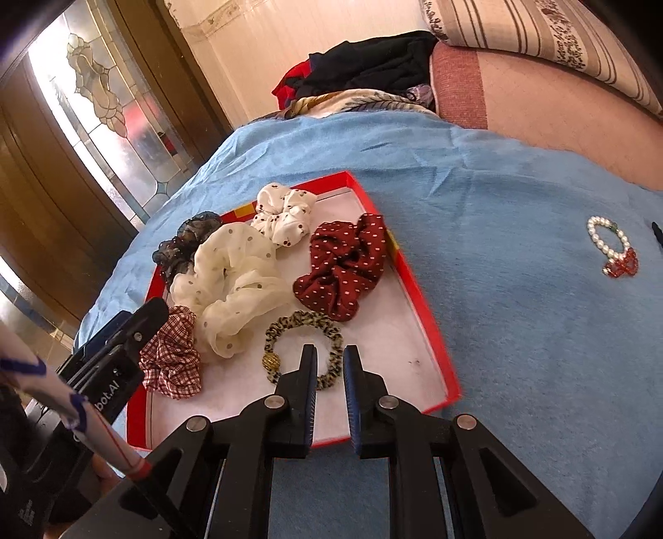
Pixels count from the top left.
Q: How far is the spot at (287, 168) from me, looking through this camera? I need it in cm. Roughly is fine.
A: about 39 cm
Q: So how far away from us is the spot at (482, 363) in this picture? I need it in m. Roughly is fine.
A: about 0.14 m
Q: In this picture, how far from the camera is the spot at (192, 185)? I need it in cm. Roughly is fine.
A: about 51 cm
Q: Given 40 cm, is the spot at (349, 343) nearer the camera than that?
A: yep
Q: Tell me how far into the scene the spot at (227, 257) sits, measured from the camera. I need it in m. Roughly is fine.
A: about 0.21 m
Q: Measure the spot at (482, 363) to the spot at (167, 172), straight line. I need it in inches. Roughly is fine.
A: about 41 in
